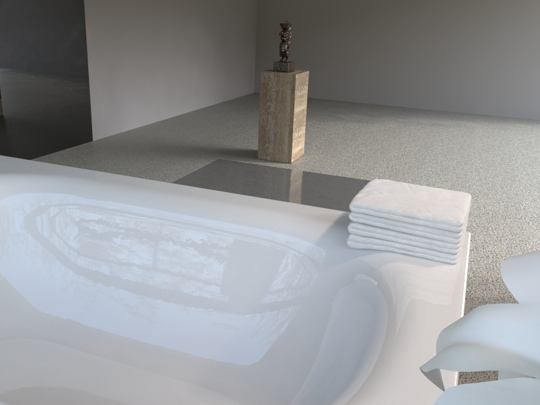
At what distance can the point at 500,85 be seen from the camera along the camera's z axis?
681 centimetres

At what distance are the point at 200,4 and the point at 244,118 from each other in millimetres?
1396

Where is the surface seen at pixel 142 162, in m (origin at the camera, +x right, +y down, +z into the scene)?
(-0.98, -0.30, 4.19)

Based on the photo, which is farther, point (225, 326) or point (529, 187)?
point (529, 187)

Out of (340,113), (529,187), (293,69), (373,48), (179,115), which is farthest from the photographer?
(373,48)

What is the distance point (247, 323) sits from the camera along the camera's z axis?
1.77 meters

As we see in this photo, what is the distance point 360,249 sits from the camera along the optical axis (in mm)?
1612

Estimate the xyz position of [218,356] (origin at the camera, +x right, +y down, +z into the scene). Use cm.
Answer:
(-16, 49, 175)

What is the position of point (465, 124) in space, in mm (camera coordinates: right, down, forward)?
(2257, -901, 6280)

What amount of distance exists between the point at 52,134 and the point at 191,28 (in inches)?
93.5

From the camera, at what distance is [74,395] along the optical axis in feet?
5.39

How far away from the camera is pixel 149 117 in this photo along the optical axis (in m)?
5.54

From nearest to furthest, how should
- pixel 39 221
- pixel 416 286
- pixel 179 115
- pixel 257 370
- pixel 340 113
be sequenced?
pixel 416 286
pixel 257 370
pixel 39 221
pixel 179 115
pixel 340 113

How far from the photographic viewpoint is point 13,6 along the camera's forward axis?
3.76 m

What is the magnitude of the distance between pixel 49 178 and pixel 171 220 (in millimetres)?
560

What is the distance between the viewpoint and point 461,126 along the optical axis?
6126 mm

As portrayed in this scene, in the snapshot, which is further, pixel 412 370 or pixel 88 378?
pixel 88 378

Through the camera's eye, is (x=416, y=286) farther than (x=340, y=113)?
No

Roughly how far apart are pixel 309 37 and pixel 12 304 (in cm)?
629

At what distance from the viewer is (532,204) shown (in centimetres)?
360

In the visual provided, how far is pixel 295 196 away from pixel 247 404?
2066mm

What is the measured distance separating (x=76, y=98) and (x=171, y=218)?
3.03 meters

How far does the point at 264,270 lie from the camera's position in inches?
69.8
